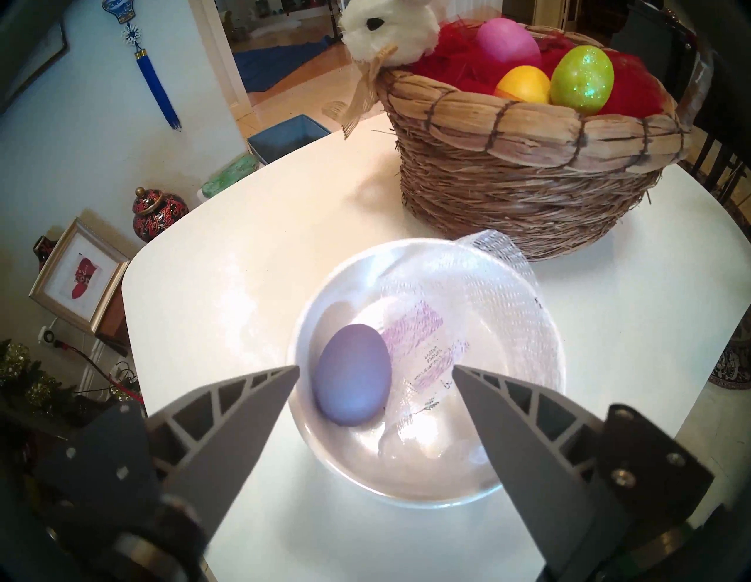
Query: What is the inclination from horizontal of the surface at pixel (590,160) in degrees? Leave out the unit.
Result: 88
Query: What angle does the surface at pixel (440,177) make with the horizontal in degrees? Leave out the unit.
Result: 77
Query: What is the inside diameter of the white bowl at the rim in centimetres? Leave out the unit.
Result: 12.5
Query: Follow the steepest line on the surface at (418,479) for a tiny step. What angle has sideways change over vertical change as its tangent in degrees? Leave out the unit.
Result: 31
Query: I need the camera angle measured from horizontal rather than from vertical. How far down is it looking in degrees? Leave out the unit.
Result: 57
